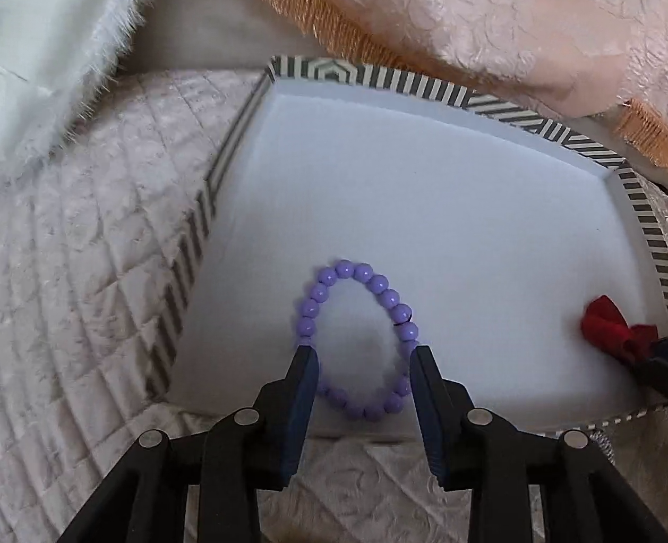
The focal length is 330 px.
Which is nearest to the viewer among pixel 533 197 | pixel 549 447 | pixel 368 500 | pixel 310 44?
pixel 549 447

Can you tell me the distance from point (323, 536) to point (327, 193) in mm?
180

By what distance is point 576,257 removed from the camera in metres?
0.188

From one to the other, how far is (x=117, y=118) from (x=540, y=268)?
0.356m

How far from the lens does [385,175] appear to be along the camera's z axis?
0.646ft

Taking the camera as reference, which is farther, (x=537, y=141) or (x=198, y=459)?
(x=537, y=141)

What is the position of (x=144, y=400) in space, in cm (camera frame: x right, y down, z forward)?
(-9.5, 6.3, 13.2)

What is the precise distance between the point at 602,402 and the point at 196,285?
0.244 meters

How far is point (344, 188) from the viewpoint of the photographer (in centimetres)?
18.9

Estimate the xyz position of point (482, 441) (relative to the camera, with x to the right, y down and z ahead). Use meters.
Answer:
(0.035, 0.041, 0.065)

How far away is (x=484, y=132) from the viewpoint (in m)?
0.229

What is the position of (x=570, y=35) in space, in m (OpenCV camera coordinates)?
(0.188, -0.198, 0.161)

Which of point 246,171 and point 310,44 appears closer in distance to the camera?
point 246,171

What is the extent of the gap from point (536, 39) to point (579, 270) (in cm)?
18.8

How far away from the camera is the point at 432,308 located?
16.1 centimetres

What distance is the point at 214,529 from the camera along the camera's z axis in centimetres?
4.4

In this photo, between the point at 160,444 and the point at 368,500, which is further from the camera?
the point at 368,500

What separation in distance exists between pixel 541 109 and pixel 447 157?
130 millimetres

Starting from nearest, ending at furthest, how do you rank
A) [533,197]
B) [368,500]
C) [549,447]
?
[549,447] → [368,500] → [533,197]

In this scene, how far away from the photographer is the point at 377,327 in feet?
0.503

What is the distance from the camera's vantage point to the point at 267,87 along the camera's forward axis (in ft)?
0.649

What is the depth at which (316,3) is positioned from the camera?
210mm

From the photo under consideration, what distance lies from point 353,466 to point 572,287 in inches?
6.92
